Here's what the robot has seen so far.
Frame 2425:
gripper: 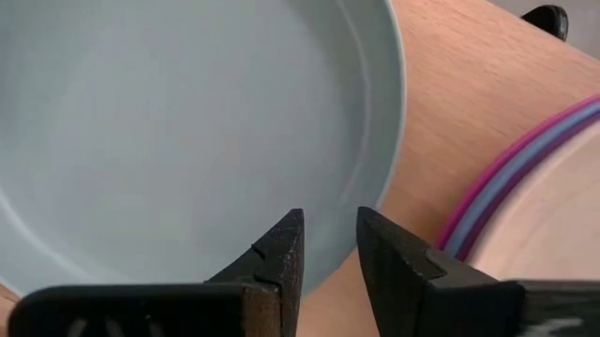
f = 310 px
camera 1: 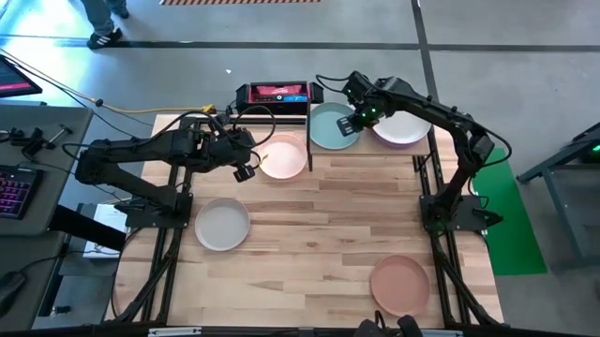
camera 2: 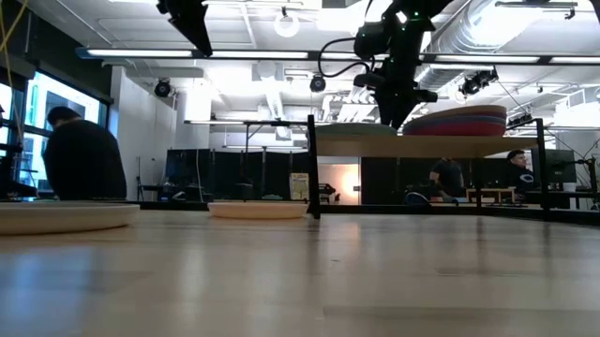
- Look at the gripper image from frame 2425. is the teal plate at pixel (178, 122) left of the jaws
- Yes.
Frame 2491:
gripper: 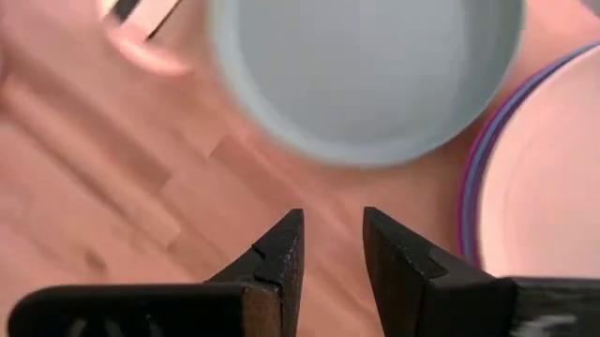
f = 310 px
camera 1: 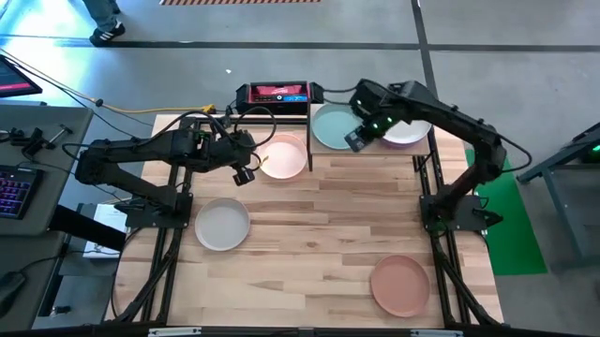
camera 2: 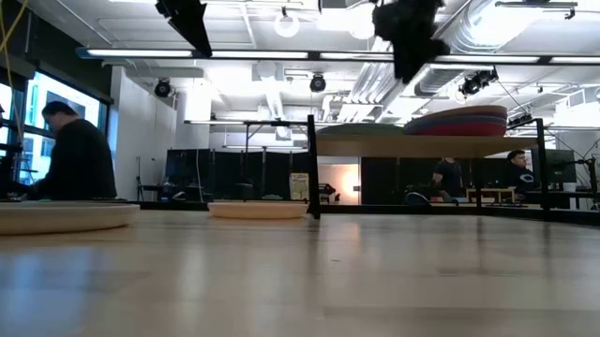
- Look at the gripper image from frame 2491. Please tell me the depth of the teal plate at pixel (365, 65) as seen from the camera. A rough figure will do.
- 202 mm.
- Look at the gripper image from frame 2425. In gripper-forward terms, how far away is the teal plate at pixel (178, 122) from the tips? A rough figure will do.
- 35 mm.
